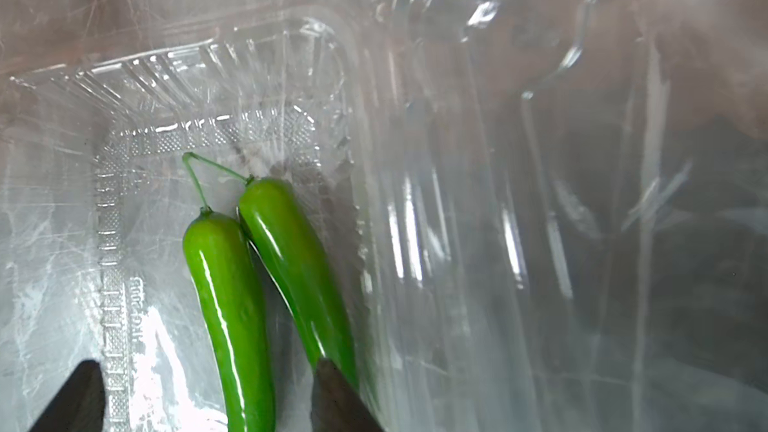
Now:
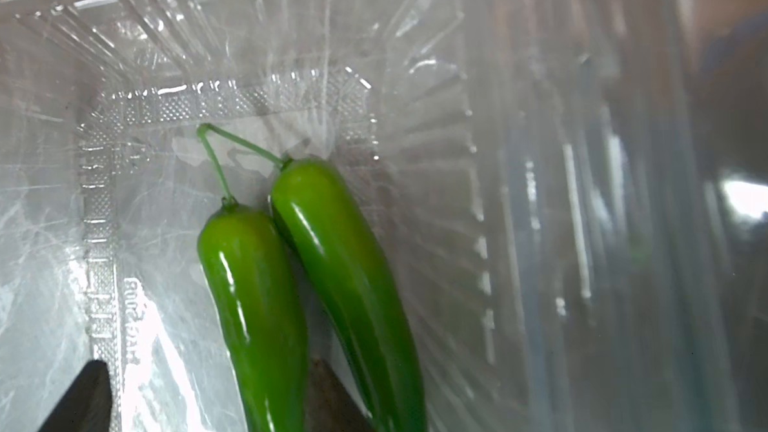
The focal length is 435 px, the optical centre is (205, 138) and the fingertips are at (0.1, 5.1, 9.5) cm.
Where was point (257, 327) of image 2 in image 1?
[228, 313]
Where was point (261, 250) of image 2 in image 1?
[230, 250]
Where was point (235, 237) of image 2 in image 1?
[211, 236]
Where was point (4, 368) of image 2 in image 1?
[34, 355]
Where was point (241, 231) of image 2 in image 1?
[215, 232]
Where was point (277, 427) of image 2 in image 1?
[245, 395]
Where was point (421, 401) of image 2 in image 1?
[353, 366]
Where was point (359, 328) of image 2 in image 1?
[307, 312]
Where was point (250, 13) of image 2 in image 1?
[222, 70]
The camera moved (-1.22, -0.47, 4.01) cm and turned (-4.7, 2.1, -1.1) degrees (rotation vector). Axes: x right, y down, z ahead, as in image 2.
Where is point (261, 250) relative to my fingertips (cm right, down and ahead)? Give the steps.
Match in image 1: (230, 250)
Lens distortion: small
With the camera's turn undone = (230, 250) rotated by (4.7, -2.1, 1.1) degrees = (212, 213)
Parallax in x = 212 - 261 = -49 px
Pixels from centre = 212 - 205 = 7 px
Depth = (focal length × move right - pixels from centre × move ahead) / parallax = (435 × (-1.22) - 7 × 4.01) / (-49) = (-530.7 - 28.07) / (-49) = -558.77 / (-49) = 11.4 cm
Right of the camera ≈ 1.4 cm
Down from the camera ≈ 2.7 cm
From the fingertips = (right, down, depth) - fingertips = (1.4, 2.7, 11.4) - (0.1, 5.1, 9.5) = (1.3, -2.4, 1.9) cm
If I closed now, would that point be between the fingertips? no
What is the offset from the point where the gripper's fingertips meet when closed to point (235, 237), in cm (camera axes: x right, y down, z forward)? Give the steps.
Match in image 1: (211, 236)
Lens distortion: small
With the camera's turn undone = (211, 236) rotated by (4.7, -2.1, 1.1) degrees = (194, 199)
Parallax in x = 194 - 235 = -41 px
Pixels from centre = 194 - 205 = -11 px
Depth = (focal length × move right - pixels from centre × move ahead) / parallax = (435 × (-1.22) - (-11) × 4.01) / (-41) = (-530.7 - (-44.11)) / (-41) = -486.59 / (-41) = 11.9 cm
Right of the camera ≈ 0.8 cm
Down from the camera ≈ 2.5 cm
From the fingertips = (right, down, depth) - fingertips = (0.8, 2.5, 11.9) - (0.1, 5.1, 9.5) = (0.7, -2.6, 2.4) cm
If I closed now, would that point be between the fingertips? no
